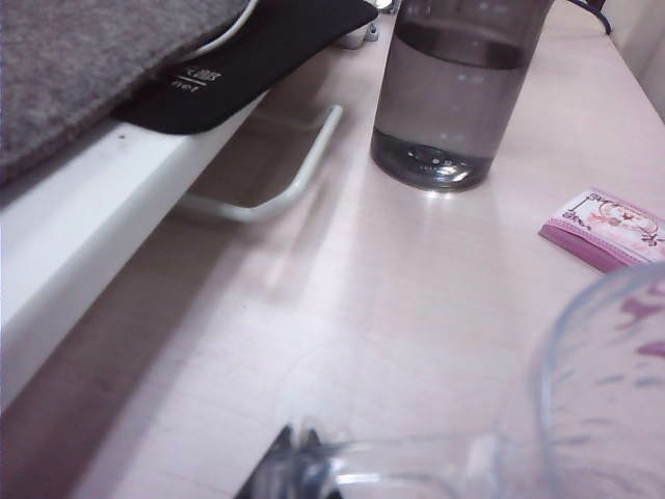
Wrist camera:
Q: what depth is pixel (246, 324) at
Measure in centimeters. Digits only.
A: 17.6
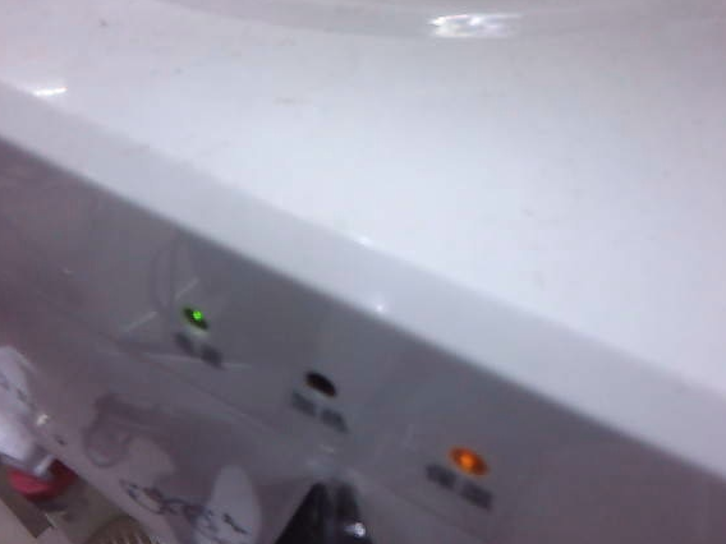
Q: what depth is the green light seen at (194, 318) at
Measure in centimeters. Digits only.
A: 9.6
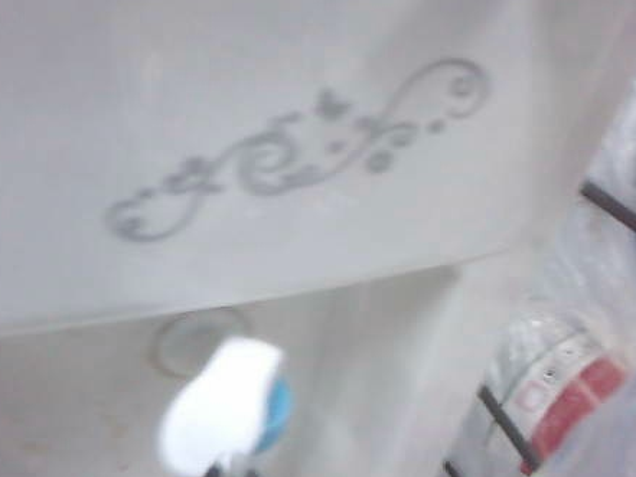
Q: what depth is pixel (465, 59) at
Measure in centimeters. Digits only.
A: 14.1
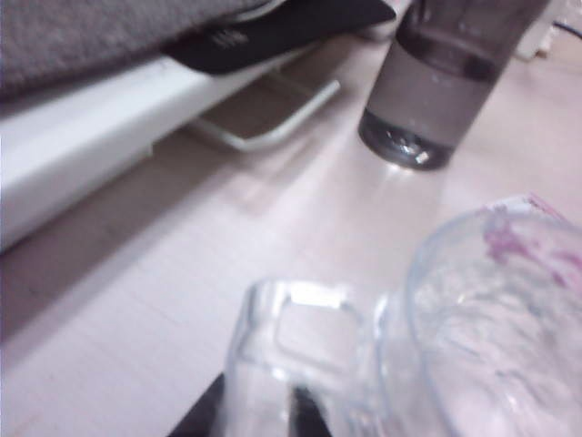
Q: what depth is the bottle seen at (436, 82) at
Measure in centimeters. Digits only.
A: 24.4
